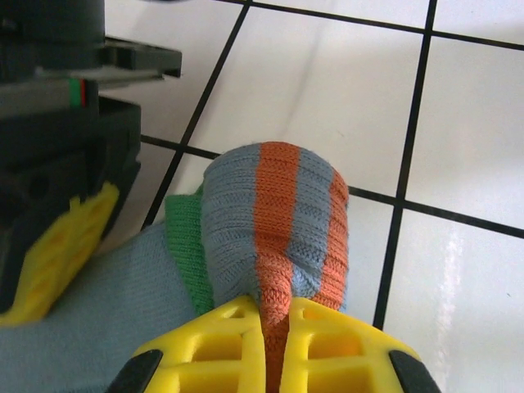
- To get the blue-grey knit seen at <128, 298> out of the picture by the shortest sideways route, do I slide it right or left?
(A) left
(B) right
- (A) left
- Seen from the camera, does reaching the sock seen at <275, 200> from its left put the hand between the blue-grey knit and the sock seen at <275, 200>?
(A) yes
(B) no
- (A) yes
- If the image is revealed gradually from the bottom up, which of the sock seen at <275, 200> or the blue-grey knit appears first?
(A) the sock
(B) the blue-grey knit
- (B) the blue-grey knit
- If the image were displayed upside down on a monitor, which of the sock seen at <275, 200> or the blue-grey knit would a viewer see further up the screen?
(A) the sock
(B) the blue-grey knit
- (B) the blue-grey knit
